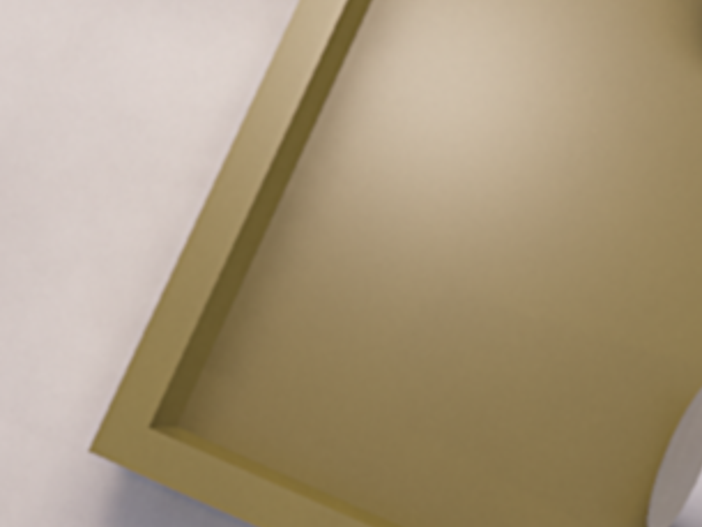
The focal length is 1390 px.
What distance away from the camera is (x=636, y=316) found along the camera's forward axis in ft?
1.603

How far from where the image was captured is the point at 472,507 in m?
0.481

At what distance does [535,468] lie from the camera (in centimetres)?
48.3

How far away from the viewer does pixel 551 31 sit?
1.640 ft

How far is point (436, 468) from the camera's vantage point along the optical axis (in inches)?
18.99

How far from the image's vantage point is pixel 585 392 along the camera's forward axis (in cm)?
48.6

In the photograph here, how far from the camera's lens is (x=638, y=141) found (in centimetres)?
49.6
